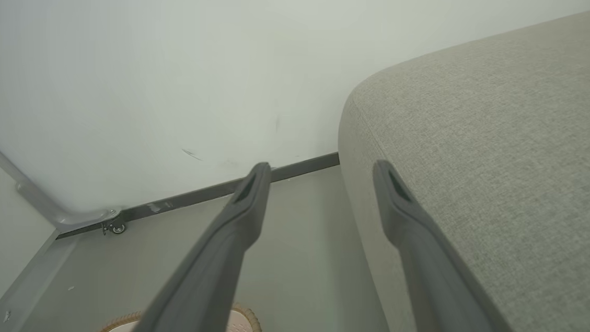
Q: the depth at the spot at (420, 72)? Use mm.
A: 312 mm
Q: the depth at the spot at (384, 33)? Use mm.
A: 579 mm
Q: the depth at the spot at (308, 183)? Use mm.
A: 764 mm
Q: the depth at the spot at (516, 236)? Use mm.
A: 136 mm
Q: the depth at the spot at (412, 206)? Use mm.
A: 81 mm
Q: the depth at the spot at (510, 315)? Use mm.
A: 117 mm
